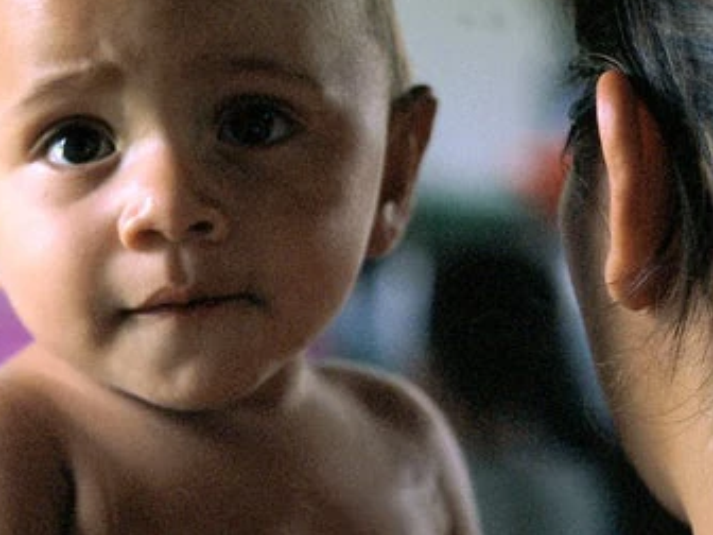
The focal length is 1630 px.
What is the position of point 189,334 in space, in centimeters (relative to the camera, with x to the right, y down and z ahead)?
(-5, 2, 54)

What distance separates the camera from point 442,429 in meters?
0.67

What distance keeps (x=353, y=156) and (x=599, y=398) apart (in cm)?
17

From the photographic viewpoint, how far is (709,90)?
504 millimetres

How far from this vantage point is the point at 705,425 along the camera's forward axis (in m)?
0.55

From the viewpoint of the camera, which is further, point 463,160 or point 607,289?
point 463,160

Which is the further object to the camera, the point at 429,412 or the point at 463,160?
the point at 463,160

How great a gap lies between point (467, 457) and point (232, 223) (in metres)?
0.36

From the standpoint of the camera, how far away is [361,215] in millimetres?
577

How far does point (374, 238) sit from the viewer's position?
2.03ft

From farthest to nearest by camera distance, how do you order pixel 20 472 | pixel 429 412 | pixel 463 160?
pixel 463 160 > pixel 429 412 > pixel 20 472

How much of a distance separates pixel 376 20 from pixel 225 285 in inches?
4.8

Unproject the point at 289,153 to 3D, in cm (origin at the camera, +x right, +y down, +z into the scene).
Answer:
(-2, -4, 55)

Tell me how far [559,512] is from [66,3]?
1.89ft

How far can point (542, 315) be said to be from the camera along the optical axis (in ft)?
3.23

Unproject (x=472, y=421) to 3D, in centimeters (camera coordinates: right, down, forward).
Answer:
(6, 9, 92)

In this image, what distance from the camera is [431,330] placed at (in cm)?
93

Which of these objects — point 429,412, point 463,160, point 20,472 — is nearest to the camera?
point 20,472

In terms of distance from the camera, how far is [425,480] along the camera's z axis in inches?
25.4

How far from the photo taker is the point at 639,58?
20.6 inches

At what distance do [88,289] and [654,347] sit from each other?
0.19 m

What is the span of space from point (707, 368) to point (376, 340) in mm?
333
